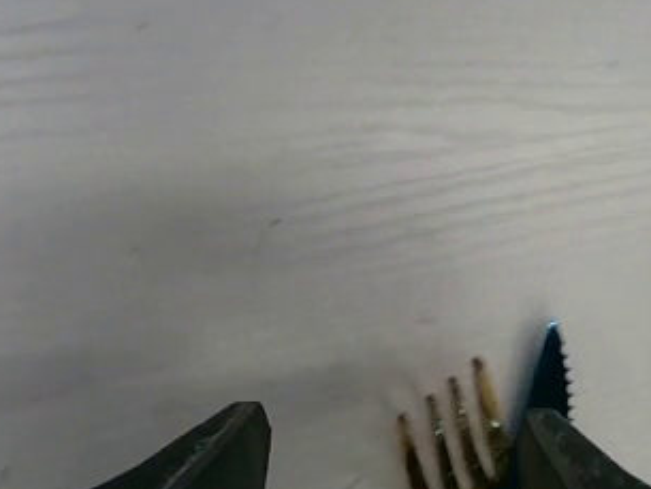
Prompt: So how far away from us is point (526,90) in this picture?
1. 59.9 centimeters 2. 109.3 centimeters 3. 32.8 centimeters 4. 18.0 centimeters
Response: 4

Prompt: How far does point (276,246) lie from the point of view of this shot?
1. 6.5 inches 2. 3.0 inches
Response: 1

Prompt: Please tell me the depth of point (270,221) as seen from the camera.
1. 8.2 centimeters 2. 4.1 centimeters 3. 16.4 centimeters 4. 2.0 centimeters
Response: 3

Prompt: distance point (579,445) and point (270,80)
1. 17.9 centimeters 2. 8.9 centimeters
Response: 2

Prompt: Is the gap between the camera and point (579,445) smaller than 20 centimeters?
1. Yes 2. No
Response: 1

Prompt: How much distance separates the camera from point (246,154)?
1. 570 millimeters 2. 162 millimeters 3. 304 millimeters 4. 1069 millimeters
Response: 2

